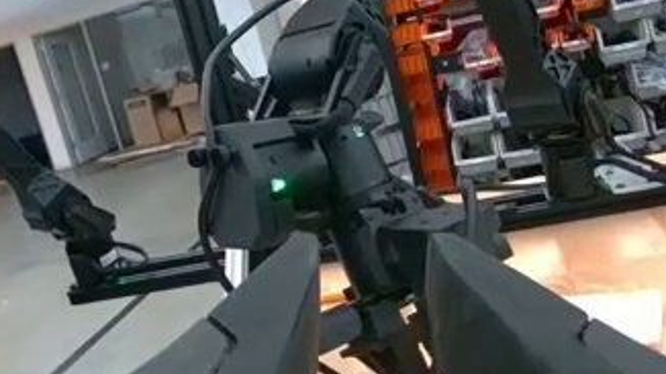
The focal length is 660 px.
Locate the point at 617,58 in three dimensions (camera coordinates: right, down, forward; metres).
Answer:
(0.911, -0.415, 2.126)

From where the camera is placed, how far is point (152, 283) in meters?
0.835

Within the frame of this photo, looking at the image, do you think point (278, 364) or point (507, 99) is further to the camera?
point (507, 99)

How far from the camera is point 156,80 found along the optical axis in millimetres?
4919

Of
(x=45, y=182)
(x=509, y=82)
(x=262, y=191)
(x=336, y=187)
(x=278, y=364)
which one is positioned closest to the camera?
(x=278, y=364)

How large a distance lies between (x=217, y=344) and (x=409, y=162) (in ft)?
8.650

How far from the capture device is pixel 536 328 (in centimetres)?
7.3

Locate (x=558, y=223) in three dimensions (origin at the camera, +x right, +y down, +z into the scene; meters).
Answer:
(0.240, 0.038, 0.717)

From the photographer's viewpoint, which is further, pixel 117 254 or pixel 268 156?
pixel 117 254

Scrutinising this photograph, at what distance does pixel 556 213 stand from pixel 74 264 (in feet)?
1.943

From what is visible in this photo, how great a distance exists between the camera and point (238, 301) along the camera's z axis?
0.257ft

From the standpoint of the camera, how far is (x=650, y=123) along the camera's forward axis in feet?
7.187

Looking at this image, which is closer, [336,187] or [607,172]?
[336,187]

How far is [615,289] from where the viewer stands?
0.551 m

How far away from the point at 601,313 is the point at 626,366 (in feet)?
1.613

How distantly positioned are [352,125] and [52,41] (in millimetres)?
4974

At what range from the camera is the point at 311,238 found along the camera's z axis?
10.2 centimetres

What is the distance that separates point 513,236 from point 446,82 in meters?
1.784

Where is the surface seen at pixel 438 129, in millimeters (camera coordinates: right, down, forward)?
(399, -221, 2536)

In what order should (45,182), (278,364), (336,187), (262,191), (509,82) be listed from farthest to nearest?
(45,182), (509,82), (336,187), (262,191), (278,364)

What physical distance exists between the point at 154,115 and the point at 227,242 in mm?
4773

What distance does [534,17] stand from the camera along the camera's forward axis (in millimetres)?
645

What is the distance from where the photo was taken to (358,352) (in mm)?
403
